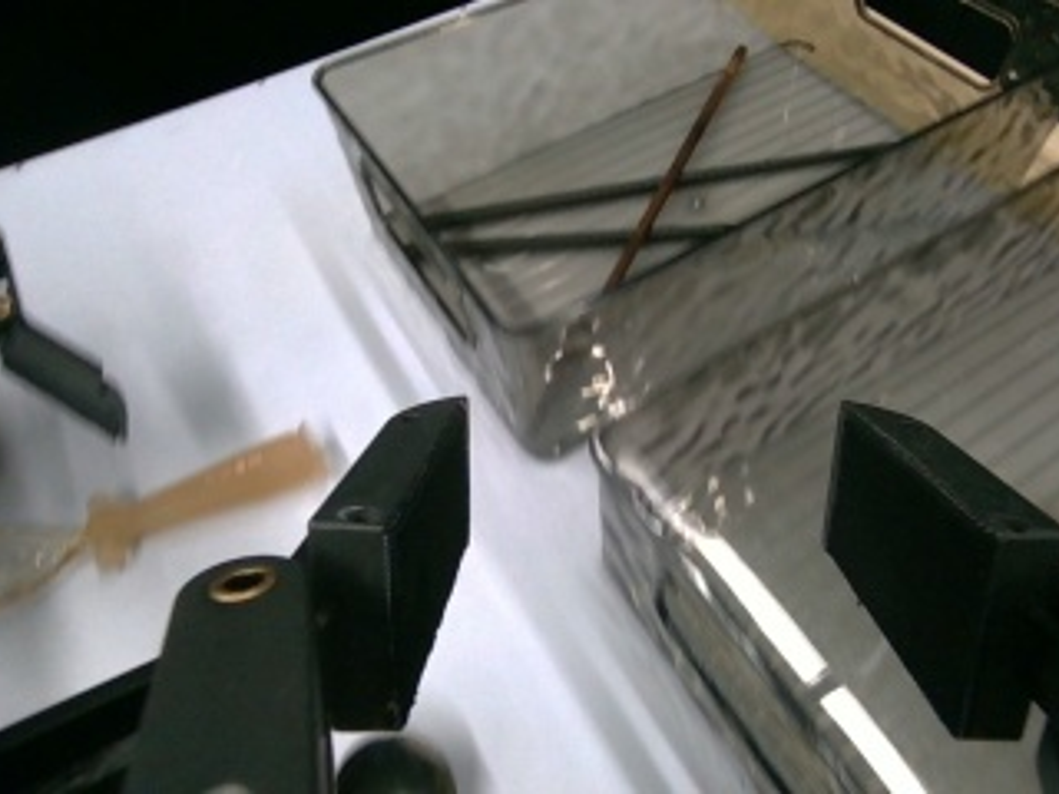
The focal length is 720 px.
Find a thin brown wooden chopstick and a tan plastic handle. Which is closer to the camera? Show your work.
Thin brown wooden chopstick: pixel (736, 57), depth ≈ 37.3 cm
Tan plastic handle: pixel (273, 468), depth ≈ 24.6 cm
Compare the depths: 24.6 < 37.3
Closer to the camera: tan plastic handle
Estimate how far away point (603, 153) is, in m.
0.347
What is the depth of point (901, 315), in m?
0.240
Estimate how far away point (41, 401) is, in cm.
28.5
